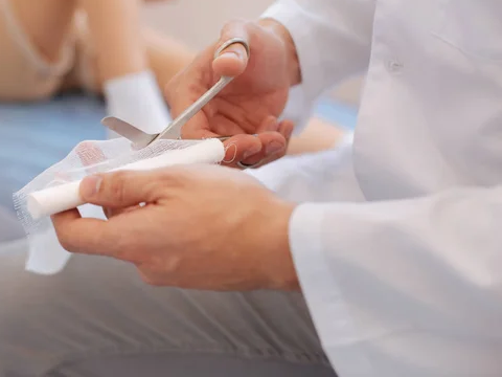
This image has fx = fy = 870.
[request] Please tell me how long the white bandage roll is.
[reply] approx. 4.6 inches
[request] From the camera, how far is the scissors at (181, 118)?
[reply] approx. 22.3 inches
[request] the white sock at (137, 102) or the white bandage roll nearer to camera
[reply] the white bandage roll
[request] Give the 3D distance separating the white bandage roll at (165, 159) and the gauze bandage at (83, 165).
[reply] approx. 2.2 inches
